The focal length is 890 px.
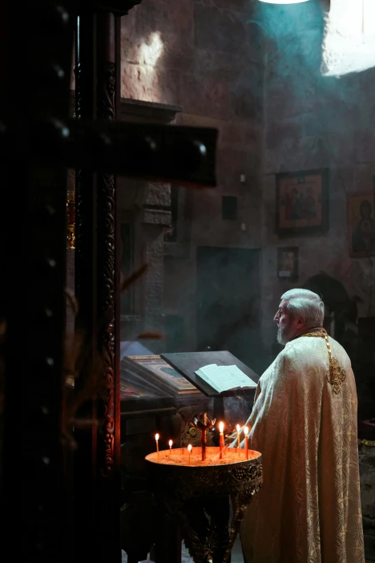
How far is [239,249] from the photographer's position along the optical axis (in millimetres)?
11671

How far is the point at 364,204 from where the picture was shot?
10.4 meters

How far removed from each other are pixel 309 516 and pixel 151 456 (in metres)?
1.00

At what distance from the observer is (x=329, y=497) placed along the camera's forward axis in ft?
15.6

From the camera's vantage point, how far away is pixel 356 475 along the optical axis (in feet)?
16.5

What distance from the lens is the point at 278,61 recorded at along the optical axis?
11.7 meters

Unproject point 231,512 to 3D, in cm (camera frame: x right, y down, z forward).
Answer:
(37, 192, 738)

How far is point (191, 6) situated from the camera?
11203 millimetres

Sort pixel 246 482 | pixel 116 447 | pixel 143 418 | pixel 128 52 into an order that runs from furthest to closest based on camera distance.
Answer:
pixel 128 52
pixel 143 418
pixel 246 482
pixel 116 447

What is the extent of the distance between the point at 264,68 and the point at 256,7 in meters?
0.80

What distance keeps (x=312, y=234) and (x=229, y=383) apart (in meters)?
6.27

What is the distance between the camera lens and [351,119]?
34.8ft

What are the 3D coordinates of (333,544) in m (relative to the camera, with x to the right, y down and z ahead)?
(0.78, 1.40, 4.72)

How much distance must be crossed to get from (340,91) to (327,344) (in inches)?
255

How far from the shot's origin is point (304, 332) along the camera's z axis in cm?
503

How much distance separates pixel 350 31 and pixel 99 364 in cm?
1005

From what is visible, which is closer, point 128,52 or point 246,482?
point 246,482

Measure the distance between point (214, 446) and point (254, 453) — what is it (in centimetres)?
41

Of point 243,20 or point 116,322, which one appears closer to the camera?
point 116,322

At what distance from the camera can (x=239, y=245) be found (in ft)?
38.1

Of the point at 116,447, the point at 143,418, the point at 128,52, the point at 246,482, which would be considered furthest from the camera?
the point at 128,52

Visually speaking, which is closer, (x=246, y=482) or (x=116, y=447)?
(x=116, y=447)

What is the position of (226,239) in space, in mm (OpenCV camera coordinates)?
(503, -544, 11494)
